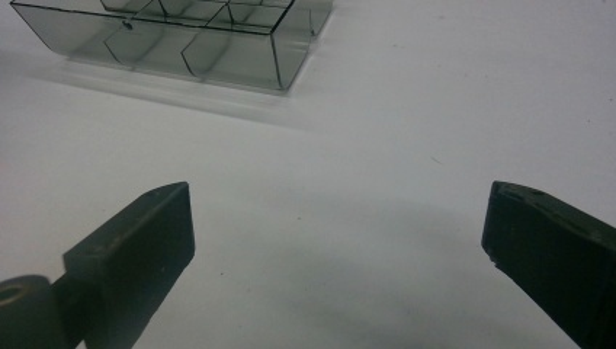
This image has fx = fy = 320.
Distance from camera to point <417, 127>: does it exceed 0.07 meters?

yes

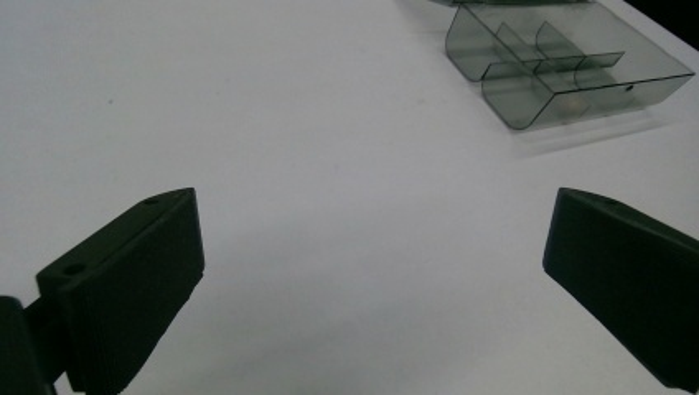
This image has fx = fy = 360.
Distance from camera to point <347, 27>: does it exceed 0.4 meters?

no

